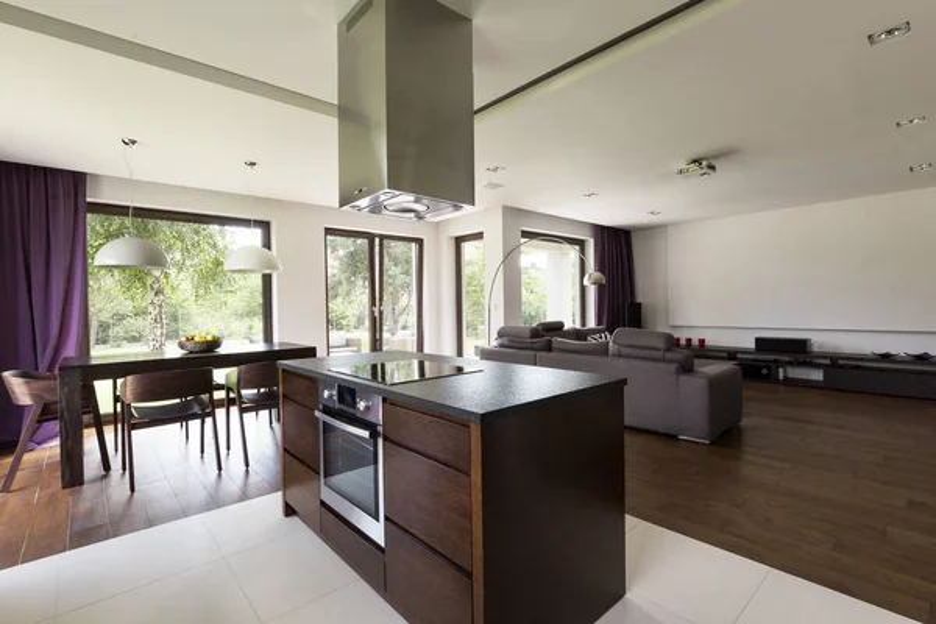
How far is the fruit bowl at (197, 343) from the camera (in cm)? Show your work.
Endpoints: (177, 344), (222, 342)
Actual size ≈ 36.5 cm
Apparent size = √((222 - 177)² + (344 - 342)²) = 45 px
Focal length ≈ 430 px
Distance from the camera = focal length · actual size / apparent size = 430 · 36.5 / 45 = 348.8 cm
